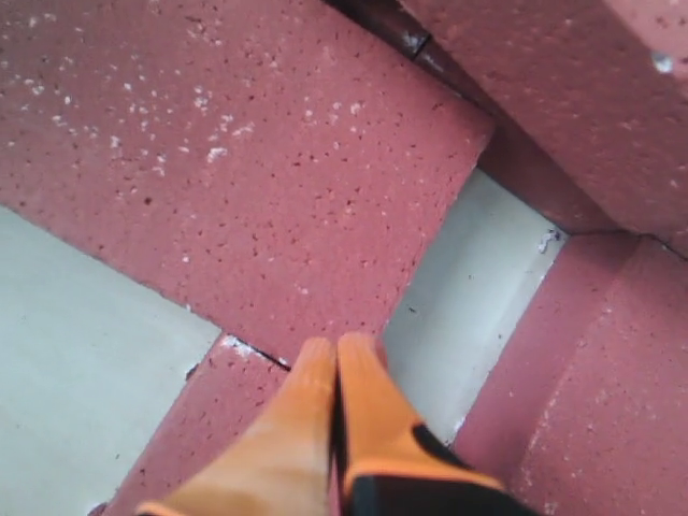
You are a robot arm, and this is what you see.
* **point (220, 237) depth (from camera):** 18 cm
* **point (70, 468) depth (from camera):** 21 cm
* **point (484, 44) observed depth:** 13 cm
* **camera depth of point (367, 199):** 19 cm
* **dist point (273, 89) to point (70, 468):** 17 cm
* **3D distance between point (367, 199) and point (16, 248):** 14 cm
